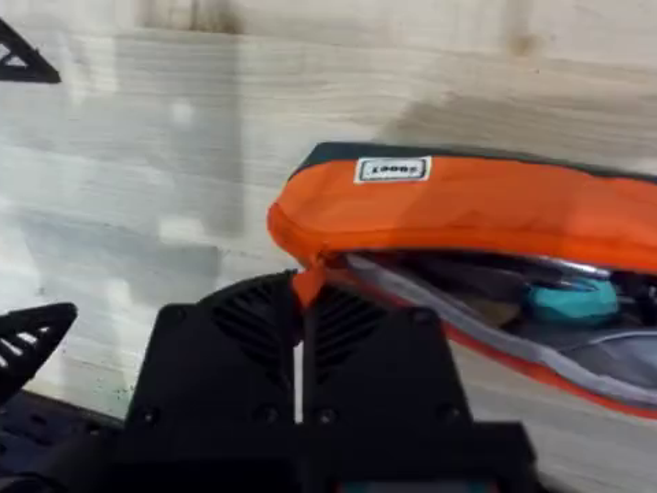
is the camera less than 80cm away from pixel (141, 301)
yes

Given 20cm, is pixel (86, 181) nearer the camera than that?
no

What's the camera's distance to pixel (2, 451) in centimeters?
39.9cm

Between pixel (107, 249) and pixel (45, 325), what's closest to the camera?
pixel (45, 325)

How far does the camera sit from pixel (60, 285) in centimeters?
36.8cm

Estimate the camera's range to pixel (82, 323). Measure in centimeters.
36.9cm

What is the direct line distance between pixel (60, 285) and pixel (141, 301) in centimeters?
7.0cm

